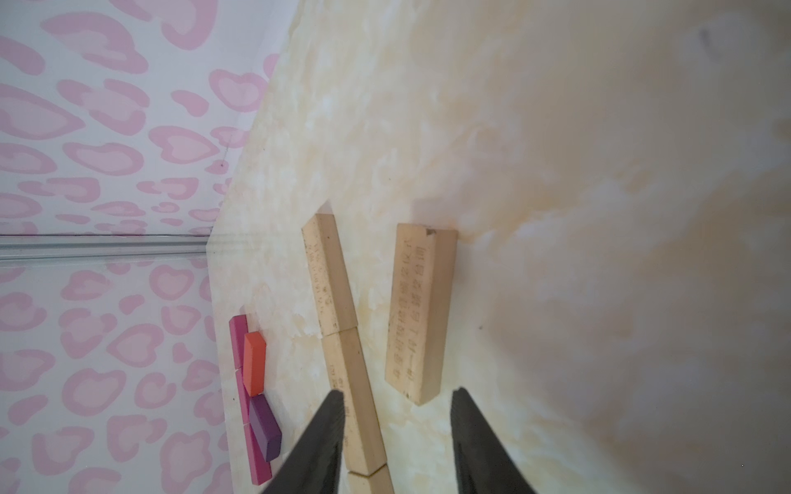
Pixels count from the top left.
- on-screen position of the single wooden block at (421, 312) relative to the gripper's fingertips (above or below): Above.
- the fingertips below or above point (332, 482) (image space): Above.
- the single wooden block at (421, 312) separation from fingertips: 1.5 in.
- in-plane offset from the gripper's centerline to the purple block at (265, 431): Left by 5.2 in / down by 7.8 in.
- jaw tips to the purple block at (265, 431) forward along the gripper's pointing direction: 4.4 in.
